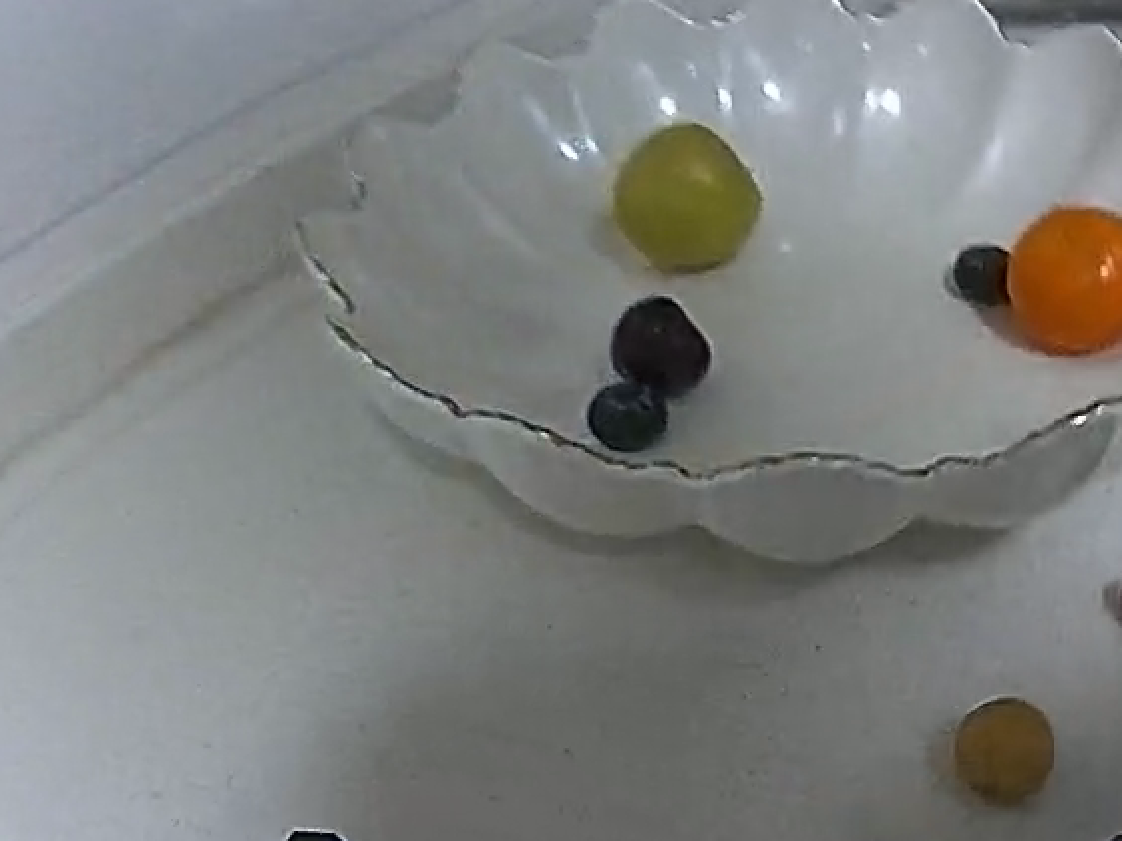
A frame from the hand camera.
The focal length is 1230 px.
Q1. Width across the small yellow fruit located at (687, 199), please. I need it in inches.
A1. 1.7 inches.

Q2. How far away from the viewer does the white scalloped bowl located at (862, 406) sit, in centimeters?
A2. 34.8 centimeters.

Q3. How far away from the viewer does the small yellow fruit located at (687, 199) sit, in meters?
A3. 0.379 meters.

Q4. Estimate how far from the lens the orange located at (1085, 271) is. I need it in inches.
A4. 13.2 inches.

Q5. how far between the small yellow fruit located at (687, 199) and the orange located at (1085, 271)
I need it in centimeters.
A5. 12.7 centimeters.

